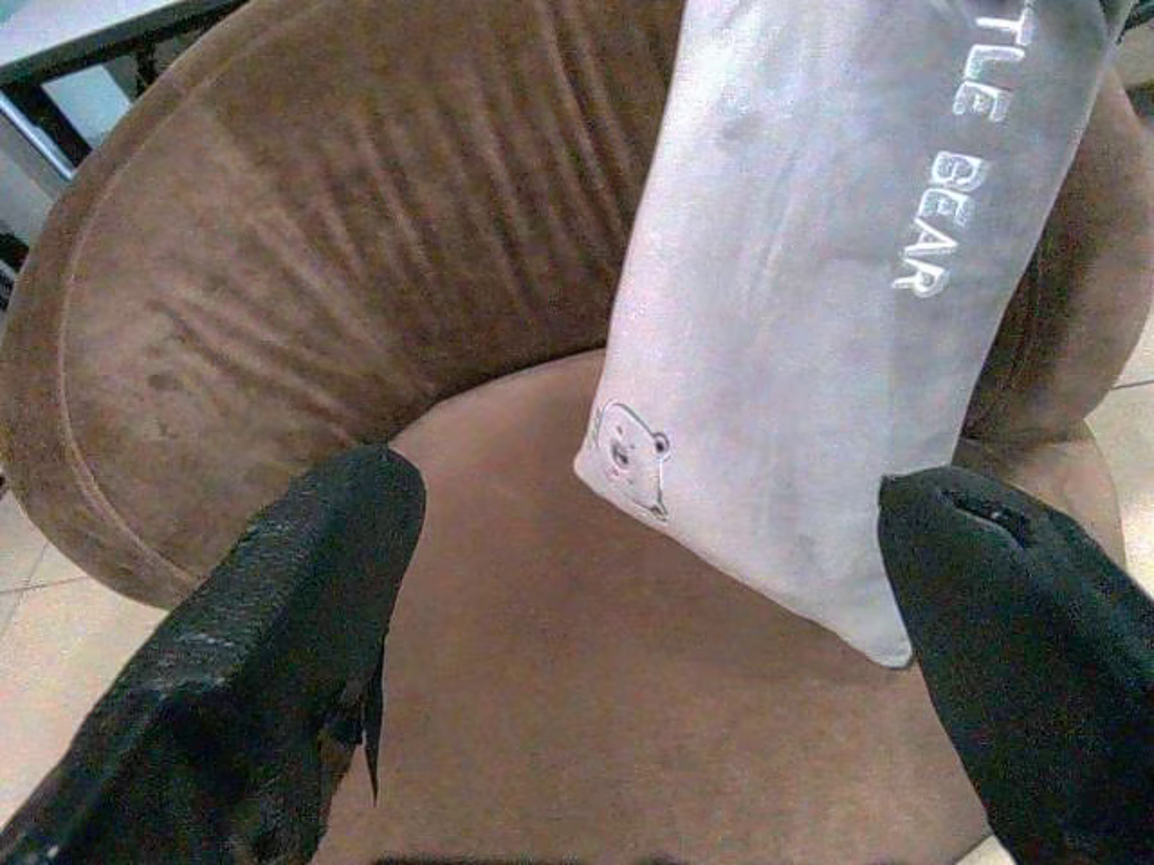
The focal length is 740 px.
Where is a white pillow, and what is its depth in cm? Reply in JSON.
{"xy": [862, 157], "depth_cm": 35.2}
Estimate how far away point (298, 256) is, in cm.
64.8
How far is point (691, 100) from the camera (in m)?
0.410
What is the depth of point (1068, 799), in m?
0.068
